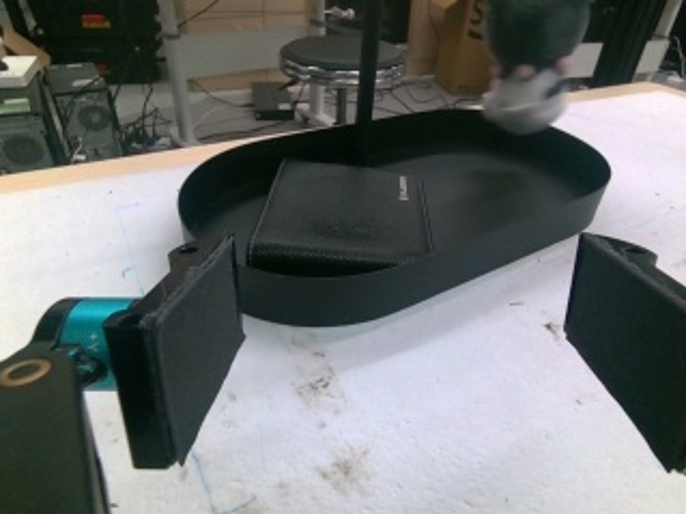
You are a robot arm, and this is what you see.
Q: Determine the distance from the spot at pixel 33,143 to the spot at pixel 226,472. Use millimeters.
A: 1304 millimeters
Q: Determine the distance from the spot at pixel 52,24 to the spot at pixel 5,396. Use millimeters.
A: 2603 millimeters
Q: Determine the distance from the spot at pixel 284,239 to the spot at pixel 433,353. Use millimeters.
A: 96 millimeters
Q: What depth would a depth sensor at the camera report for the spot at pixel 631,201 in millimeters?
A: 338 millimeters
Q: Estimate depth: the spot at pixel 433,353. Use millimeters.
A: 211 millimeters
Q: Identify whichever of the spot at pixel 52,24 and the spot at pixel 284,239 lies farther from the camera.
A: the spot at pixel 52,24
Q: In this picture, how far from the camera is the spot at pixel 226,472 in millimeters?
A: 165 millimeters
